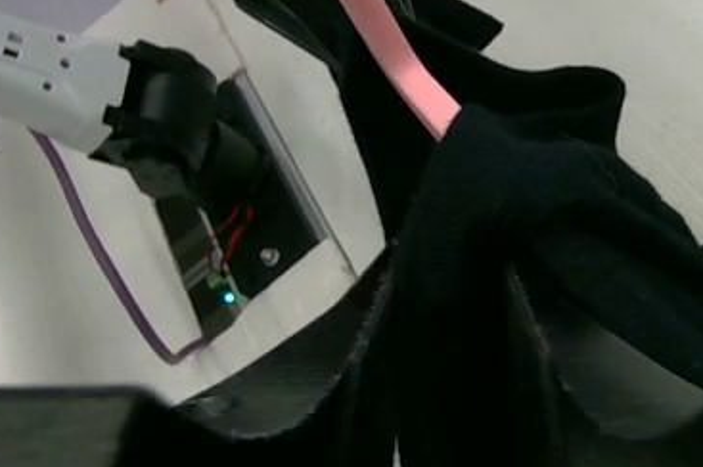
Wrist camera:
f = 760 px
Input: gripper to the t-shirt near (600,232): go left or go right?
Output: Right
